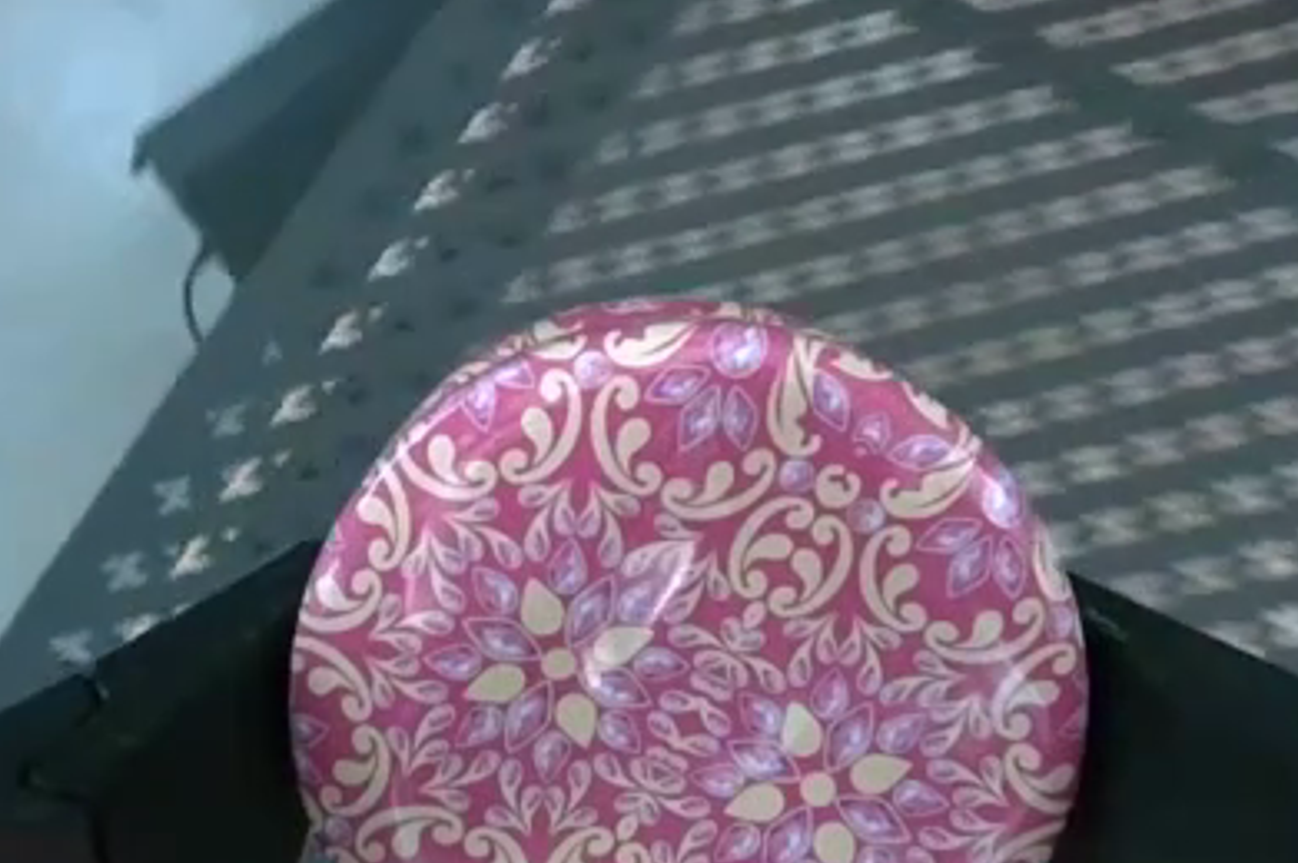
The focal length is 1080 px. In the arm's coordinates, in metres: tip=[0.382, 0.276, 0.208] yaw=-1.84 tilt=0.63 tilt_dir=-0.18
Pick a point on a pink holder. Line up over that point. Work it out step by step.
Pink holder: pixel (688, 642)
Spot straight below the gripper: (657, 594)
Offset right in the picture: about 0.002 m
Offset up in the picture: about -0.007 m
Picture right, in the arm's axes = (cos(yaw), sin(yaw)) = (cos(-1.84), sin(-1.84)) = (-0.266, -0.964)
Picture up, in the arm's axes = (-sin(yaw), cos(yaw)) = (0.964, -0.266)
Move = offset right * picture right + offset up * picture up = 0.002 * (-0.266, -0.964) + (-0.007) * (0.964, -0.266) = (-0.007, 0.000) m
Target = tip + move = (0.382, 0.276) + (-0.007, 0.000) = (0.375, 0.276) m
Length of the move = sqrt((-0.007)^2 + 0.000^2) = 0.007 m
Lined up before moving (within 0.02 m)? 0.007 < 0.02, so yes
